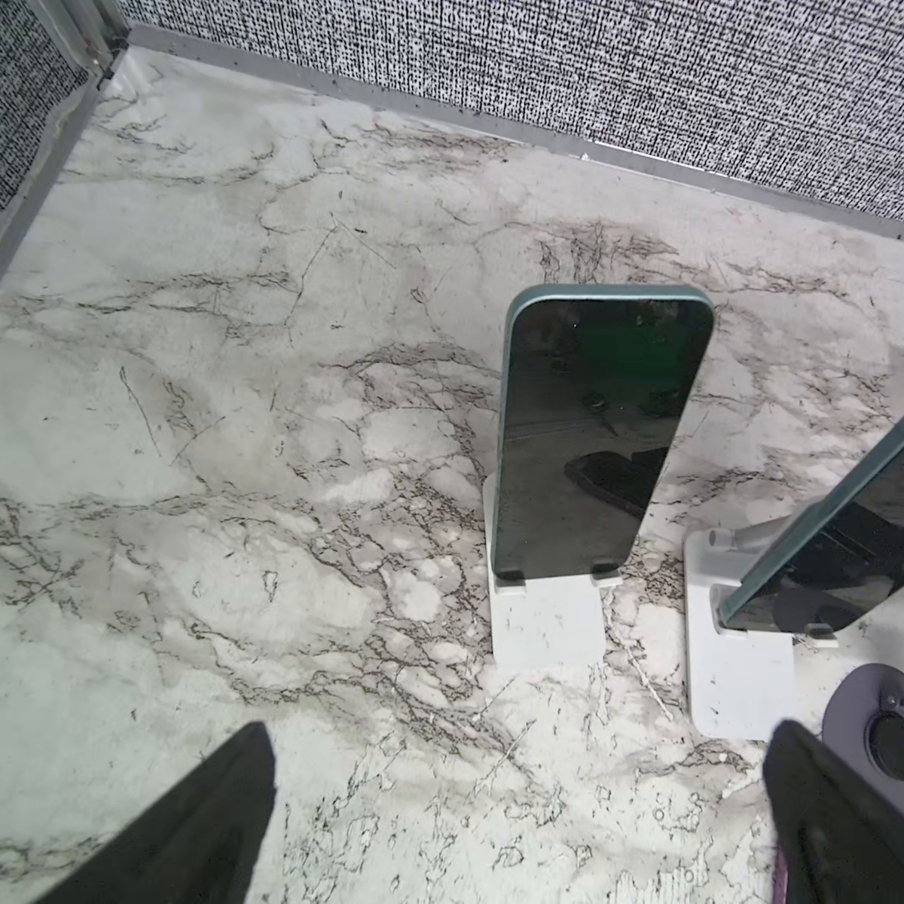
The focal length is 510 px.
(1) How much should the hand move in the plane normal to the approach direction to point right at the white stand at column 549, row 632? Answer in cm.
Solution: right: 2.1 cm, then down: 12.3 cm
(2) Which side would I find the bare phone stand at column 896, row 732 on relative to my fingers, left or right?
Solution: right
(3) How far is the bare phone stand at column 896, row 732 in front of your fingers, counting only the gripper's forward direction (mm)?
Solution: 136 mm
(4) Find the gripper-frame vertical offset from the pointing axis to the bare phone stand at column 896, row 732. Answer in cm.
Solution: down: 18.1 cm
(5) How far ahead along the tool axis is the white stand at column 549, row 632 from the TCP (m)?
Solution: 0.152 m
